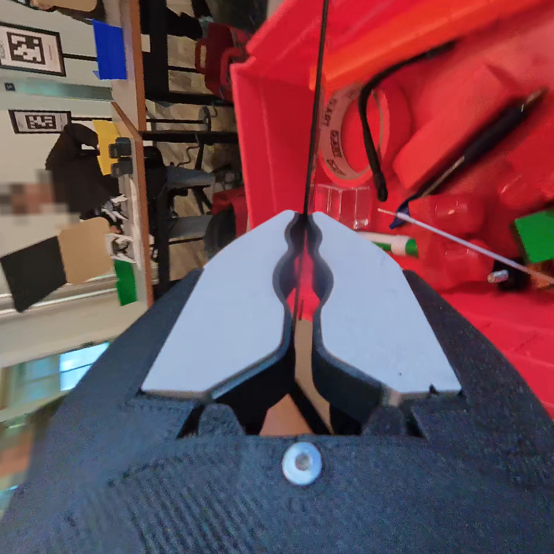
Can you tell me which is farther away, the black pen at pixel column 480, row 144 or the green block at pixel column 548, row 233?
The black pen is deeper.
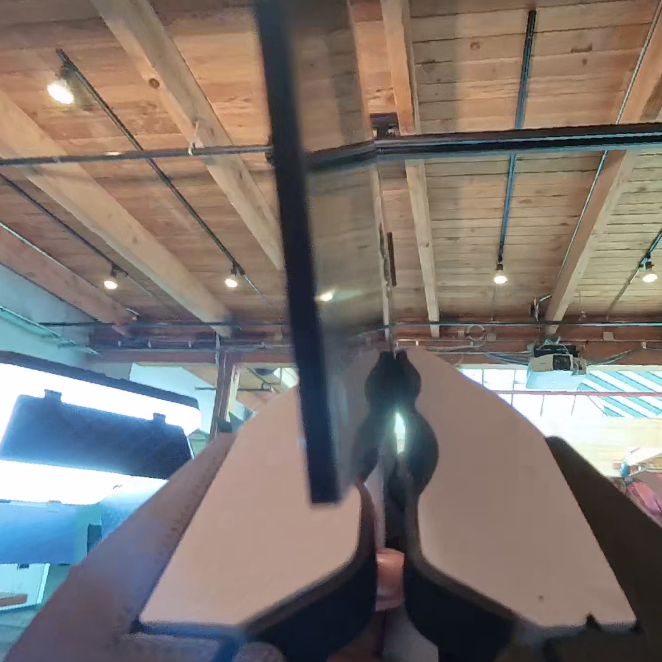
Can you tell me which is farther away, the spot at pixel column 327, row 559 or the lit lamp box at pixel column 49, row 437?
The lit lamp box at pixel column 49, row 437 is deeper.
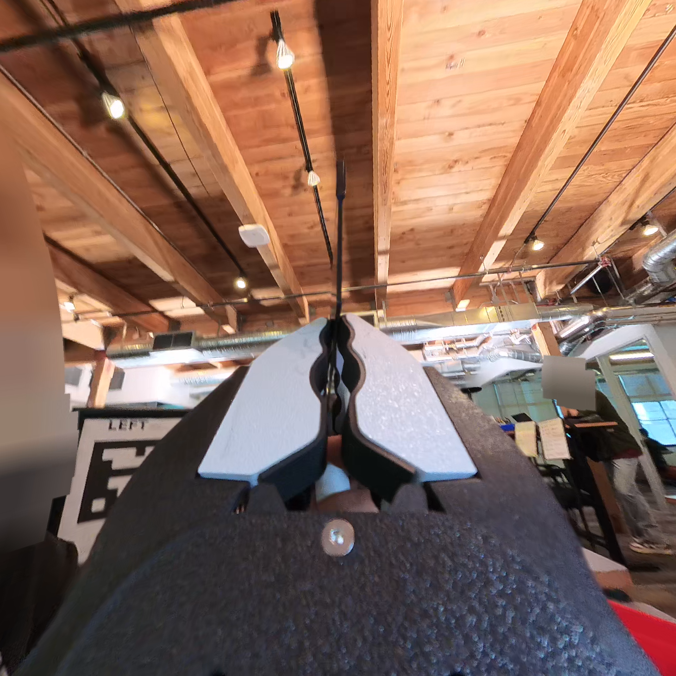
Can you tell me which is farther away, the desk at pixel column 594, row 425 or the red bin at pixel column 651, row 629?
The desk is deeper.
